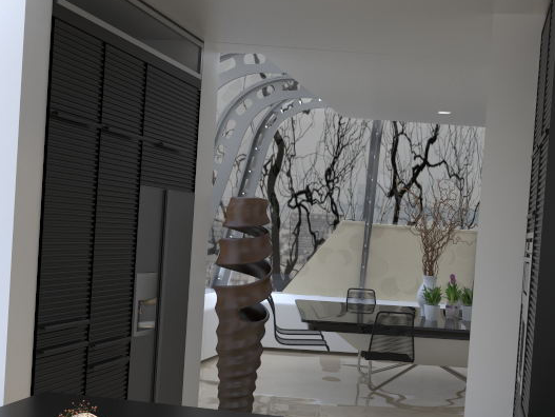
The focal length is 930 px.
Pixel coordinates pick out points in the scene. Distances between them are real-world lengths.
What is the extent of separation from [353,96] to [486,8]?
147 inches

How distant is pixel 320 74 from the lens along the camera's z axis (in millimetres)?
7901

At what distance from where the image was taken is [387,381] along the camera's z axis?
374 inches

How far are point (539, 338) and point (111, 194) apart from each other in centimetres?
263

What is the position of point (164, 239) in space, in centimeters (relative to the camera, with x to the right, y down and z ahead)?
(-75, 21, 625)

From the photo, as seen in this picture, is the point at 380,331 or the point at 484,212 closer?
the point at 484,212

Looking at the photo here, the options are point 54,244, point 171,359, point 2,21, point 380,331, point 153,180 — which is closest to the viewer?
point 2,21

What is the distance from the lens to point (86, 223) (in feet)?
16.9

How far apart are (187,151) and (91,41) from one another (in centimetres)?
161

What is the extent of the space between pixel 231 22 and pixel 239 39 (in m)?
0.53

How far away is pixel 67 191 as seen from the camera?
4.89 metres

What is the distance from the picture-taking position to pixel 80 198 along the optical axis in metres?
5.04

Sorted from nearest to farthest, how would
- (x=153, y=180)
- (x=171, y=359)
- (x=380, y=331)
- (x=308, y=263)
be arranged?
(x=153, y=180) < (x=171, y=359) < (x=380, y=331) < (x=308, y=263)

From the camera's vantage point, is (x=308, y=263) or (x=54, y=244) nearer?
(x=54, y=244)

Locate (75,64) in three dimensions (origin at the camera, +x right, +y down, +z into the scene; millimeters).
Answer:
(-1044, -740, 4902)

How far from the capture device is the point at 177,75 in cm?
635

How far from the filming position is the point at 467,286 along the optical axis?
12426mm

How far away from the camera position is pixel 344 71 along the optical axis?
7.67 m

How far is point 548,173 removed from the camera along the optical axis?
395 cm

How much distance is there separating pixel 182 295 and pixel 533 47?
2934 millimetres

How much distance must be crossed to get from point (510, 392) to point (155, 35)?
349cm

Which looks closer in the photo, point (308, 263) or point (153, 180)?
point (153, 180)

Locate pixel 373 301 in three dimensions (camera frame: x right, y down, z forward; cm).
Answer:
(126, 123, 1221)
